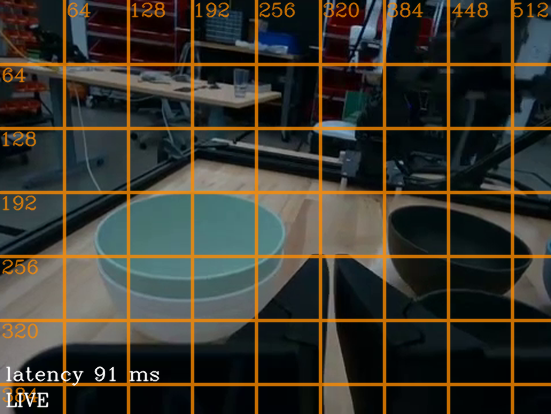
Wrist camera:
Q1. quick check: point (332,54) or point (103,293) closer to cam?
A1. point (103,293)

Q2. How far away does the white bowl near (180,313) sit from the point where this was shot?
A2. roughly 0.9 ft

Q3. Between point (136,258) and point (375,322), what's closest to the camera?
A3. point (375,322)

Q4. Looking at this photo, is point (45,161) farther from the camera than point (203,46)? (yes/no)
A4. no

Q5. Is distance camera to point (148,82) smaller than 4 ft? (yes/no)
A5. no

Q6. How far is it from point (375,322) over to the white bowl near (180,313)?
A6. roughly 0.7 ft

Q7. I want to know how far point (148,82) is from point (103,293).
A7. roughly 8.0 ft

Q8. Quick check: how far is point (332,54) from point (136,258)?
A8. roughly 14.7 ft

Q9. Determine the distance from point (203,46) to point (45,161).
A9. roughly 7.1 ft

